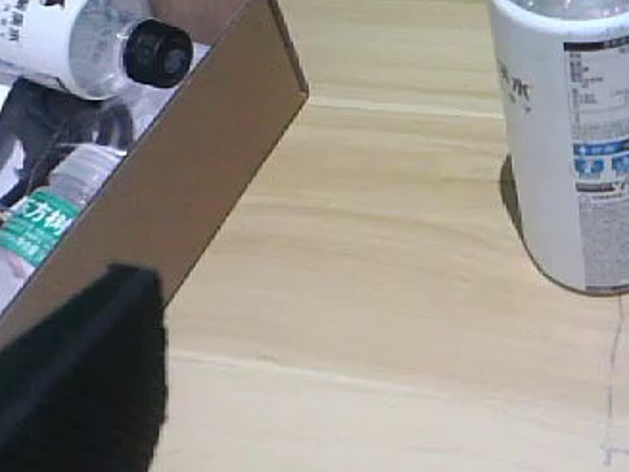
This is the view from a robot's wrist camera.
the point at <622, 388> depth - 0.357 metres
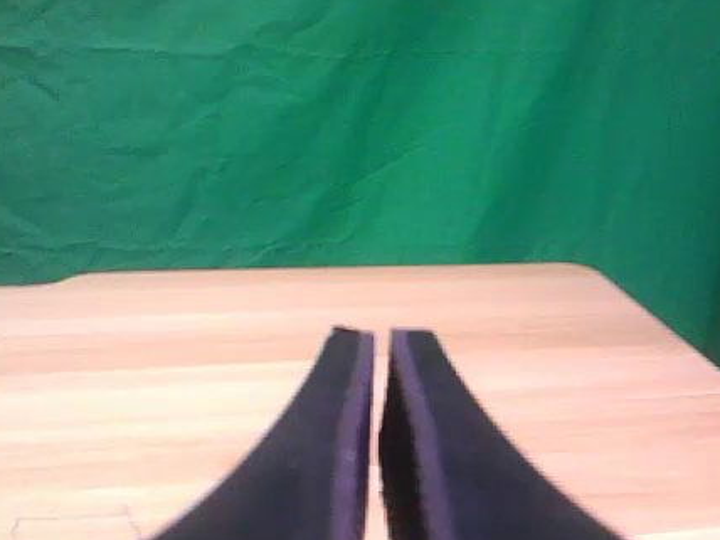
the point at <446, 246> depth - 1.173 metres
